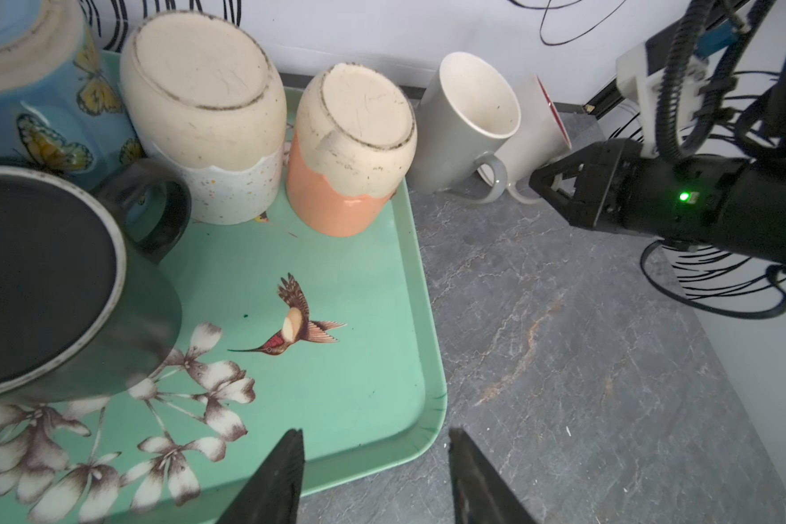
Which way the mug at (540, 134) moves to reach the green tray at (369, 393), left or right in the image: left.
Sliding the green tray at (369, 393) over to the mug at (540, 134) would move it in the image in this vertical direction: up.
